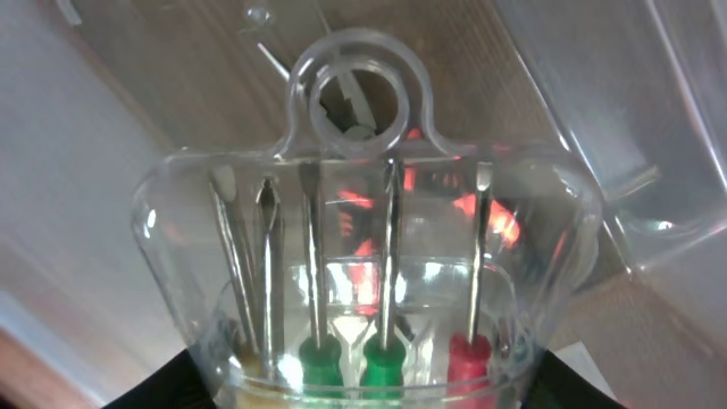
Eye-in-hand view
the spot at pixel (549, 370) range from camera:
0.065 meters
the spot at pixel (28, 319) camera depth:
0.250 meters
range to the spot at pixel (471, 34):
0.153 meters
